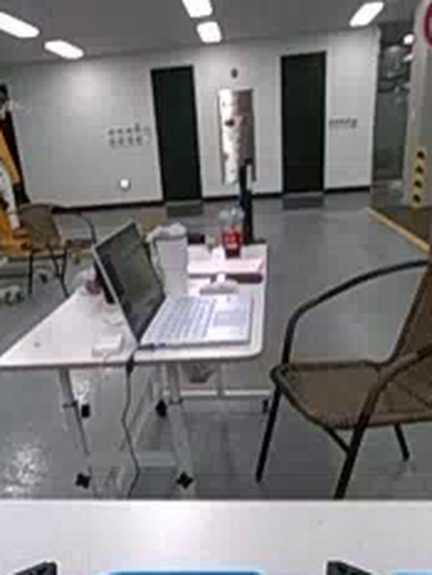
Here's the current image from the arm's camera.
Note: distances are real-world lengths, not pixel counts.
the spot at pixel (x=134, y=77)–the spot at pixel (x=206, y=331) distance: 6.88 meters.
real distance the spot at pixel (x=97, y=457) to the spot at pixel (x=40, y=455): 0.94 meters.
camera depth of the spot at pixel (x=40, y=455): 2.10 meters.
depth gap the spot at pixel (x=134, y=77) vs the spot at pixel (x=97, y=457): 6.12 meters.
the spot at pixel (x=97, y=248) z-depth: 1.14 meters.
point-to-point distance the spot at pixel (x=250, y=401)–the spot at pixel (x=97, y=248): 1.44 meters.
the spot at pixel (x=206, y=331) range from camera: 1.21 meters.
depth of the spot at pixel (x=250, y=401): 2.39 meters.
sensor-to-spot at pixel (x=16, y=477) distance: 1.96 meters.
